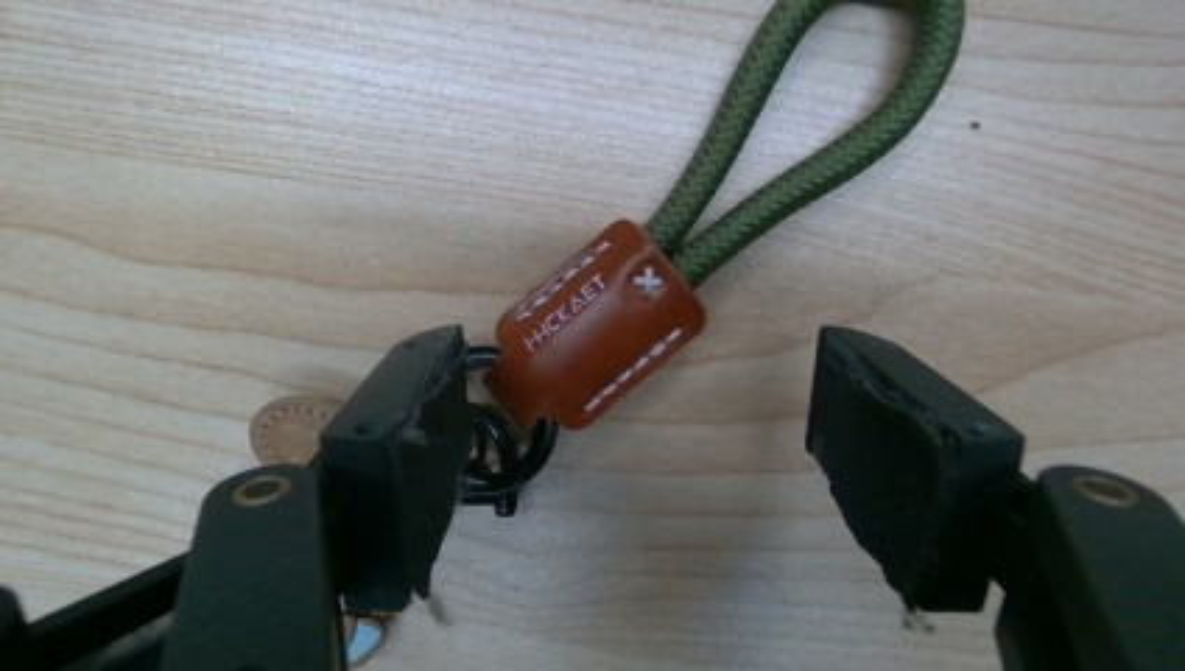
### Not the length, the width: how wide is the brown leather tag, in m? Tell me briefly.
0.024 metres, roughly.

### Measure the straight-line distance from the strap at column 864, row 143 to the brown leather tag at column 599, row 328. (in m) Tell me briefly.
Roughly 0.054 metres.

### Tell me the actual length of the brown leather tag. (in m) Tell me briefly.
close to 0.037 metres

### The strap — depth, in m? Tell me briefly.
The strap sits about 0.102 metres away.

